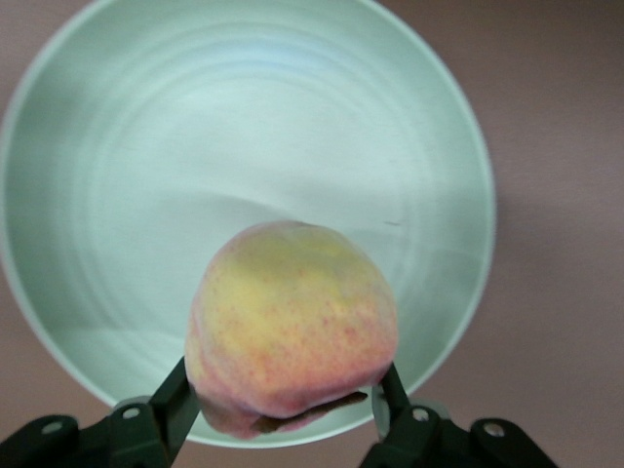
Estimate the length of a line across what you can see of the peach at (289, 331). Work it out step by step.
Real size ≈ 6.6 cm
Opposite edges: (267, 223), (308, 422)
Size in pixels = √((308 − 267)² + (422 − 223)²) = 203 px
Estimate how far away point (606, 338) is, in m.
0.216
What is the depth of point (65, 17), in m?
0.175
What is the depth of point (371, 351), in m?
0.115
